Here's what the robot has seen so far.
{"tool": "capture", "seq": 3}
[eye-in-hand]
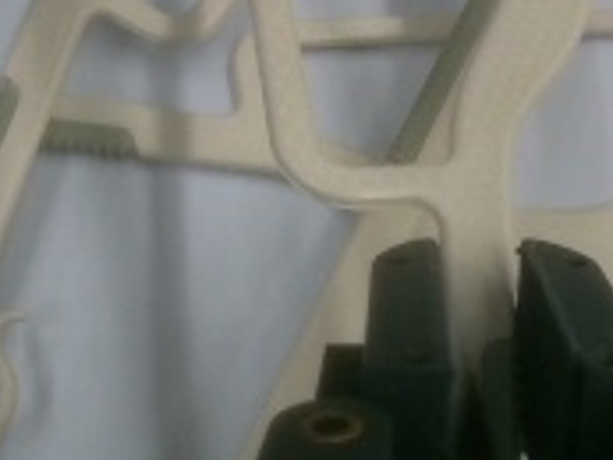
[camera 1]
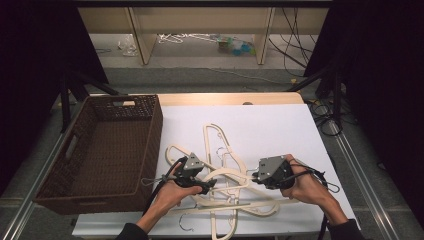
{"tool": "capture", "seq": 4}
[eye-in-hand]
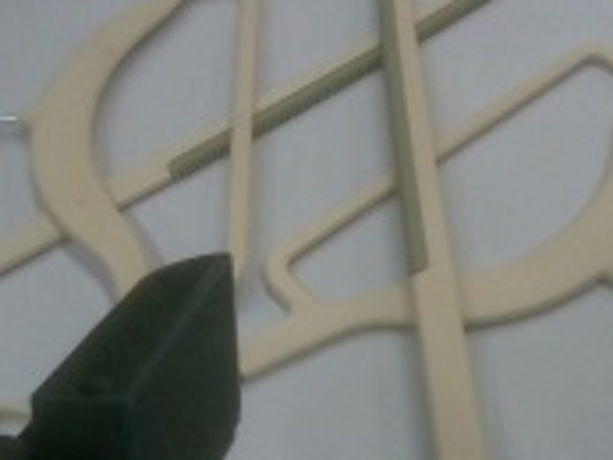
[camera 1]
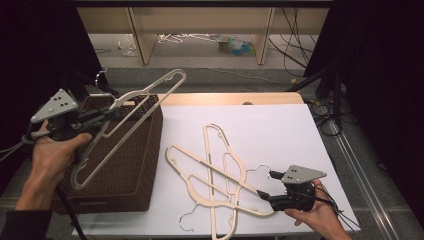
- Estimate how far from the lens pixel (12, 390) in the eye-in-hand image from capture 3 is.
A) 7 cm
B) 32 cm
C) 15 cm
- C) 15 cm
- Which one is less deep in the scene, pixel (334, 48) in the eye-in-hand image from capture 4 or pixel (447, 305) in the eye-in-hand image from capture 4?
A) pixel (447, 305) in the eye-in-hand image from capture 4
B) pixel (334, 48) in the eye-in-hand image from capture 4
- A) pixel (447, 305) in the eye-in-hand image from capture 4
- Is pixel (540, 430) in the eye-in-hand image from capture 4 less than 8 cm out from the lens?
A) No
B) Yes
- A) No
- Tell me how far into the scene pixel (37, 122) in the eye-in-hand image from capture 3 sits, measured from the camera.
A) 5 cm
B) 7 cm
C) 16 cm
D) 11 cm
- C) 16 cm
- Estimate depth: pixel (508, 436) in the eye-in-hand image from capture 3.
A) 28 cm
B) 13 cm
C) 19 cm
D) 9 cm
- D) 9 cm
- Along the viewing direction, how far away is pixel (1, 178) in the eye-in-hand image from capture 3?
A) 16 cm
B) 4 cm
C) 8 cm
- A) 16 cm
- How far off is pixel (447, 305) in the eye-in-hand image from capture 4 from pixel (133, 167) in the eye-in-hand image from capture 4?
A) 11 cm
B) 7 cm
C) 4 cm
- A) 11 cm
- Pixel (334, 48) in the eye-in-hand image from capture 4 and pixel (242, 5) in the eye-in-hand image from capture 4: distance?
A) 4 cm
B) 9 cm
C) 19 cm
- A) 4 cm
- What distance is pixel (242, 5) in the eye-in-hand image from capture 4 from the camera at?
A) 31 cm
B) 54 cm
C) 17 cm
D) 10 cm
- A) 31 cm
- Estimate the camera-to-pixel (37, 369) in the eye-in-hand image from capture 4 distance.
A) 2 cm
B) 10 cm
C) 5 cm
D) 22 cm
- D) 22 cm
